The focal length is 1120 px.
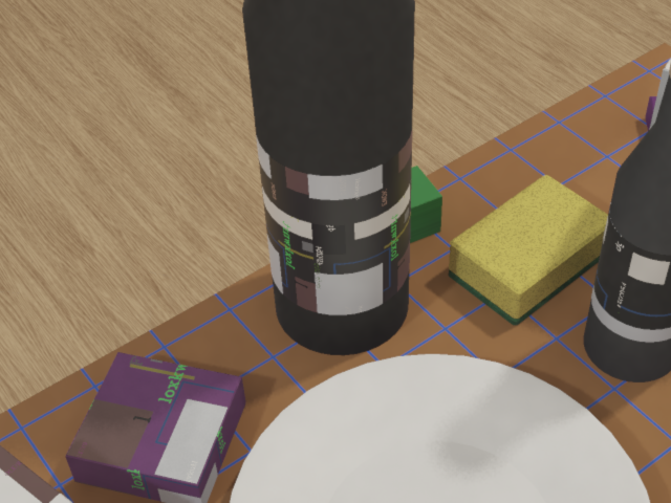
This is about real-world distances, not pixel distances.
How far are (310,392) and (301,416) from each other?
16mm

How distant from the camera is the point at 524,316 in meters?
0.72

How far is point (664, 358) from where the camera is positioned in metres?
0.68

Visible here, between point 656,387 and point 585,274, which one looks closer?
point 656,387

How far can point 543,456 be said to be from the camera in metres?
0.65

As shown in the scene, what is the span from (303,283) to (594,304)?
0.17 m

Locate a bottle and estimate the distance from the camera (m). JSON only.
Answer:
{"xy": [664, 219], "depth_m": 0.589}

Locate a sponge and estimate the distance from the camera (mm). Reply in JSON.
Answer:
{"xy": [528, 248], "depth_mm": 722}

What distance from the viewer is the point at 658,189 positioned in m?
0.58

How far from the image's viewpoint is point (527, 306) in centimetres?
71.6

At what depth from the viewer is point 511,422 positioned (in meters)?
0.66

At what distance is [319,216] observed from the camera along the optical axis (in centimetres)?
62.1

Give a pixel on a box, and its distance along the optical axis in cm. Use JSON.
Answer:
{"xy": [157, 430], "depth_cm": 64.3}

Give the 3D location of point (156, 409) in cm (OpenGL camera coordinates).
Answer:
(-10.4, -9.1, -65.3)

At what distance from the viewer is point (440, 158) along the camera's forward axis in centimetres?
177.3

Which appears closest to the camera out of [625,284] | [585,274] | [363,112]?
[363,112]

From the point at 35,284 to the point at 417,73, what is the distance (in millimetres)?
736

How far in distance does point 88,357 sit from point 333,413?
92.7cm

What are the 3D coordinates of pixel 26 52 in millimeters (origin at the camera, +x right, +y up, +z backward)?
(-547, 352, -1998)
